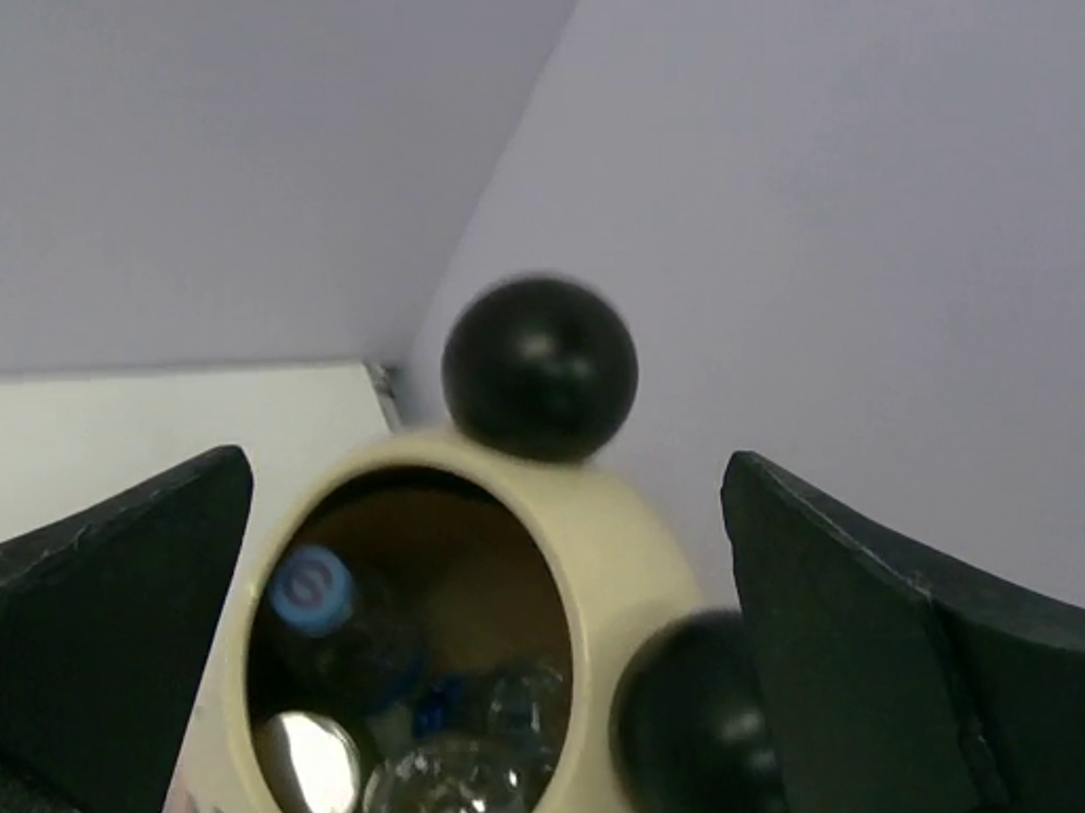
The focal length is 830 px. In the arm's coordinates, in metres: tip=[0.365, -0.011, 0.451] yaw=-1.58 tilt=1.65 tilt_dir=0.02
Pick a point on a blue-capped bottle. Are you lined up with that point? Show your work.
Blue-capped bottle: pixel (352, 643)
Spot straight below the gripper: (281, 801)
Gap right in the picture ≈ 0.020 m
Gap up in the picture ≈ 0.071 m
Picture right, in the arm's axes = (cos(yaw), sin(yaw)) = (cos(-1.58), sin(-1.58)) = (-0.009, -1.000)
Picture up, in the arm's axes = (-sin(yaw), cos(yaw)) = (1.000, -0.009)
Move = gap right · picture right + gap up · picture up = 0.020 · (-0.009, -1.000) + 0.071 · (1.000, -0.009) = (0.071, -0.021) m
Goal = tip + move = (0.365, -0.011) + (0.071, -0.021) = (0.436, -0.032) m
Distance to move = √(0.071² + (-0.021)²) = 0.074 m
Lined up (within 0.02 m)? 0.074 ≥ 0.02, so no
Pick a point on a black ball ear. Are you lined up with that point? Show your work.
Black ball ear: pixel (540, 357)
Spot straight below the gripper: (281, 801)
Gap right in the picture ≈ 0.045 m
Gap up in the picture ≈ 0.115 m
Picture right, in the arm's axes = (cos(yaw), sin(yaw)) = (cos(-1.58), sin(-1.58)) = (-0.009, -1.000)
Picture up, in the arm's axes = (-sin(yaw), cos(yaw)) = (1.000, -0.009)
Move = gap right · picture right + gap up · picture up = 0.045 · (-0.009, -1.000) + 0.115 · (1.000, -0.009) = (0.115, -0.046) m
Goal = tip + move = (0.365, -0.011) + (0.115, -0.046) = (0.480, -0.057) m
Distance to move = √(0.115² + (-0.046)²) = 0.124 m
Lined up (within 0.02 m)? 0.124 ≥ 0.02, so no
